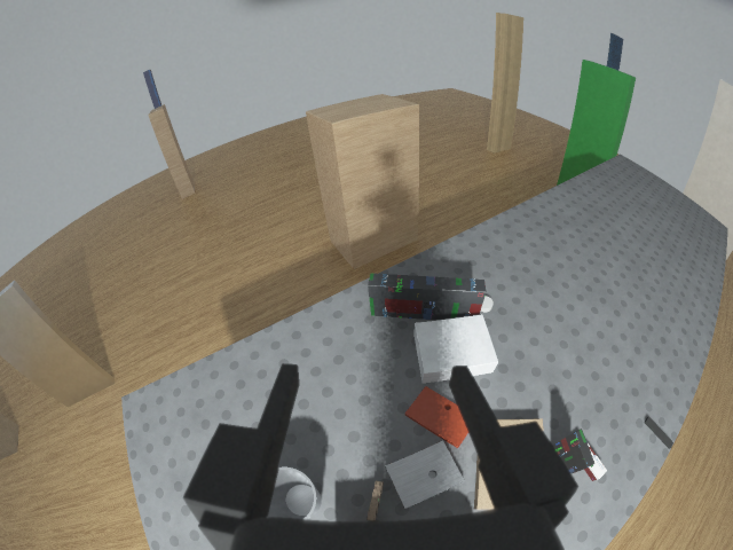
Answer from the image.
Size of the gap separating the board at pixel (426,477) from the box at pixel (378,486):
11 mm
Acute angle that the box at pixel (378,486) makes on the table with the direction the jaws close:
77 degrees
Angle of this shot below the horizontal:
46 degrees
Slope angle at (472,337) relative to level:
0 degrees
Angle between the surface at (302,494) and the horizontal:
0 degrees
